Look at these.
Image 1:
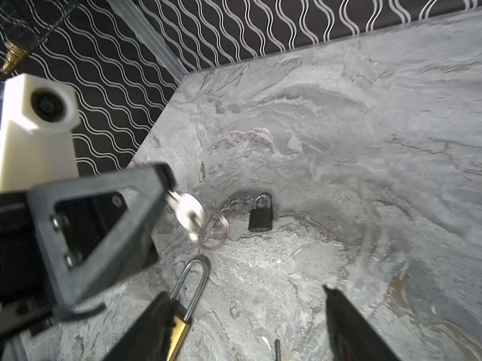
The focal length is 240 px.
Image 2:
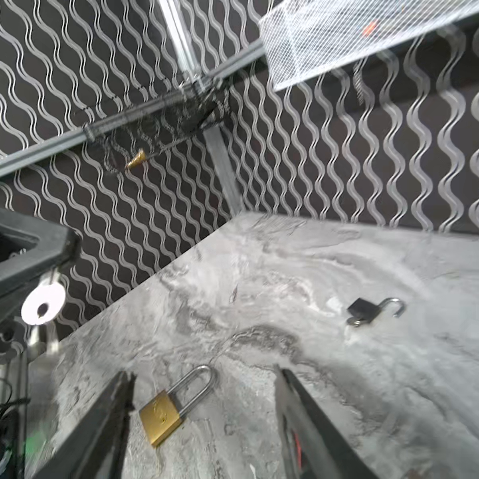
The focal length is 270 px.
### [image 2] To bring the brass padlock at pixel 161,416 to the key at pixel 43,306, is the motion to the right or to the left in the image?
left

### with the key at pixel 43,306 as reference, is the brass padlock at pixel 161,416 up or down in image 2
down

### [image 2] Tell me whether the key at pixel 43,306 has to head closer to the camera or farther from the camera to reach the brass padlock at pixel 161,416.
farther

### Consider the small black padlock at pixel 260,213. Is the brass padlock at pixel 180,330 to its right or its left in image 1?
left

